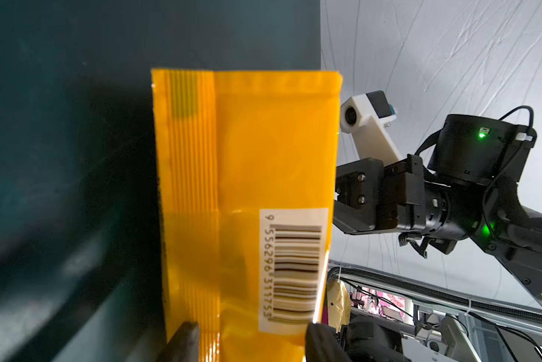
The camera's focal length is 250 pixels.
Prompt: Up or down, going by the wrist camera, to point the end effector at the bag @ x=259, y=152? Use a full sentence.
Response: In the gripper's camera frame, the direction toward the bag @ x=259, y=152 is up.

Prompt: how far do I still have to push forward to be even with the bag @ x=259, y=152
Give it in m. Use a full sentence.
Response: The remaining forward travel before the fingers are even with the bag @ x=259, y=152 is 0.015 meters.

